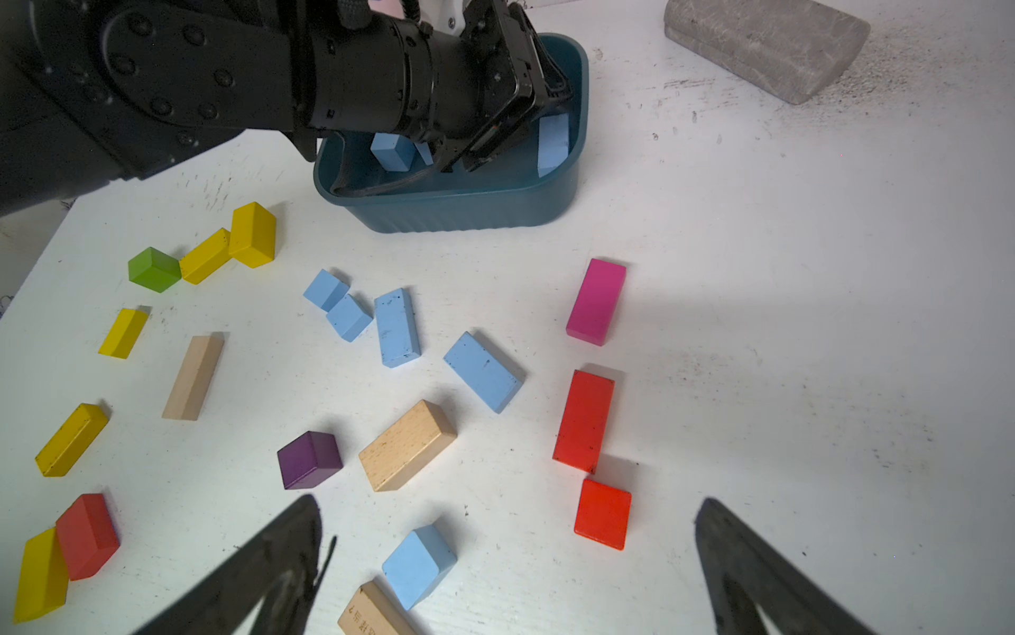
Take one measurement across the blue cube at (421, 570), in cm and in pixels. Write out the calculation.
Actual span ≈ 3.3 cm
Opposite edges: (397, 548), (437, 584)
Apparent span = √((437 - 397)² + (584 - 548)²) = 54 px
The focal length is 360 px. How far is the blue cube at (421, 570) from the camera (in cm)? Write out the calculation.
Distance = focal length × actual span / apparent span = 360 × 3.3 / 54 = 22.0 cm
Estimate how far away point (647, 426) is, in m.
0.247
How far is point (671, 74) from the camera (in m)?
0.356
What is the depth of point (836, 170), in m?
0.283
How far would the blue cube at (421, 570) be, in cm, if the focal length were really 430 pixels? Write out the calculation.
Distance = focal length × actual span / apparent span = 430 × 3.3 / 54 = 26.3 cm
